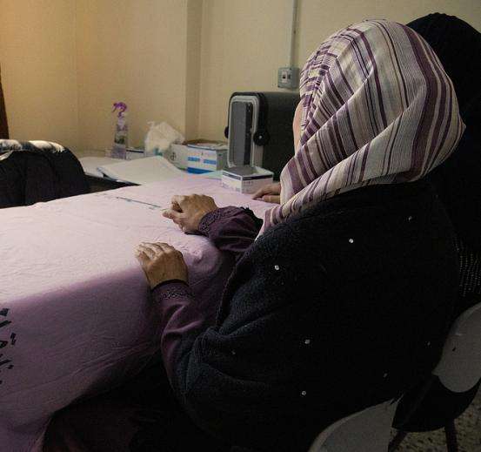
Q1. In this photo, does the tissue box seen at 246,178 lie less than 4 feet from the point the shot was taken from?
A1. No

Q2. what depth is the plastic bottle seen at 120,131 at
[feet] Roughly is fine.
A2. 10 feet from the camera.

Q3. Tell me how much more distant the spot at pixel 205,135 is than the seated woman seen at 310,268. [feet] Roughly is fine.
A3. The spot at pixel 205,135 is 7 feet farther back.

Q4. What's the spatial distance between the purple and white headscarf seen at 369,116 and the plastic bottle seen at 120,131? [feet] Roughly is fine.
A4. About 7 feet, straight-line.

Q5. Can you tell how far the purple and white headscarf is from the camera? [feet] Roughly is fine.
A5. Estimated at 4 feet.

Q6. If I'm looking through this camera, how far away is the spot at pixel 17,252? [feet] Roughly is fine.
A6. Somewhere near 4 feet.

